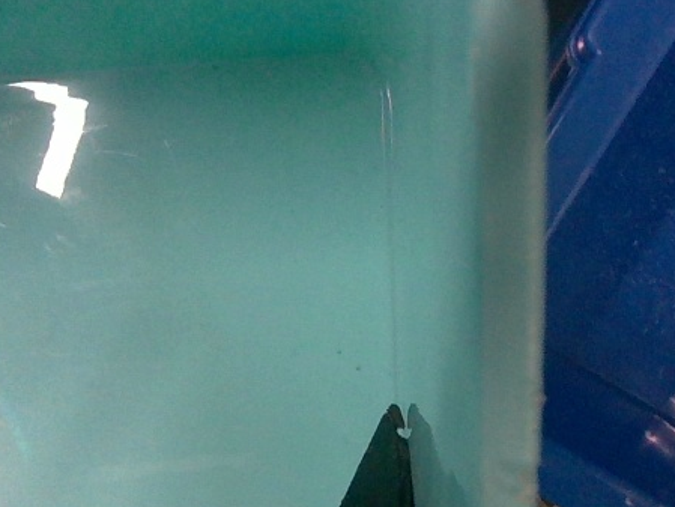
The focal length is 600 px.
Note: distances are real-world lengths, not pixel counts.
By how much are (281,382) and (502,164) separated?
9.5 cm

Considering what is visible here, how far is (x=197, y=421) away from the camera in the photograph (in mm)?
141

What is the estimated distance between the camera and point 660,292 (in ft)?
1.044

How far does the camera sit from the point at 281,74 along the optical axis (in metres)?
0.133

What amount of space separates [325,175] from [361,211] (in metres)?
0.011

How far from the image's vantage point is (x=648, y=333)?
31.7cm

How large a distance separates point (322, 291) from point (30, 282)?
69 millimetres

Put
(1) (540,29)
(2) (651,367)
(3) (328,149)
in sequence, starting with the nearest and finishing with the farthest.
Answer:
1. (1) (540,29)
2. (3) (328,149)
3. (2) (651,367)

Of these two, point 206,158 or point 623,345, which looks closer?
point 206,158

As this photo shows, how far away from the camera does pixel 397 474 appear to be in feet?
0.267

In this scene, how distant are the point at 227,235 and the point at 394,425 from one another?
6.3cm

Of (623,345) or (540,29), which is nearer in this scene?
(540,29)

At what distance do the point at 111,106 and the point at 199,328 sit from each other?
2.09 inches

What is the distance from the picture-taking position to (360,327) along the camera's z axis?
13.5cm

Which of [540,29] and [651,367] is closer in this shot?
[540,29]

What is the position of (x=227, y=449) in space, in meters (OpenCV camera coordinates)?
(-0.026, 0.047, 0.141)

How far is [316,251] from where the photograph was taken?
0.136 metres

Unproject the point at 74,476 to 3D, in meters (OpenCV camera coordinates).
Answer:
(-0.065, 0.055, 0.146)

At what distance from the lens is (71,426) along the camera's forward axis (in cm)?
14.5

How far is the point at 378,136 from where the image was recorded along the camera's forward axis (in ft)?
0.429

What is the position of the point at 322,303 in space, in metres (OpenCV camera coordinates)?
(-0.003, 0.011, 0.137)

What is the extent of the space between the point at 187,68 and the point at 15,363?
81 millimetres

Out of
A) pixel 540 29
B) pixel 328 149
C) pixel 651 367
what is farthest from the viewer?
pixel 651 367
